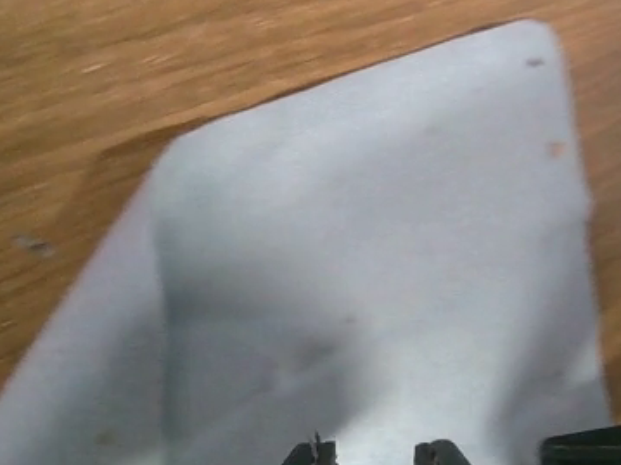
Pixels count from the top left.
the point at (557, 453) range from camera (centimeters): 12
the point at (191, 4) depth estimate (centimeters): 9
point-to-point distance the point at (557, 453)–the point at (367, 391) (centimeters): 4
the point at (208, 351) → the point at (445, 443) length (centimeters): 3
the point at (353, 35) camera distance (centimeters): 10
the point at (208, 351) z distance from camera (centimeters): 9
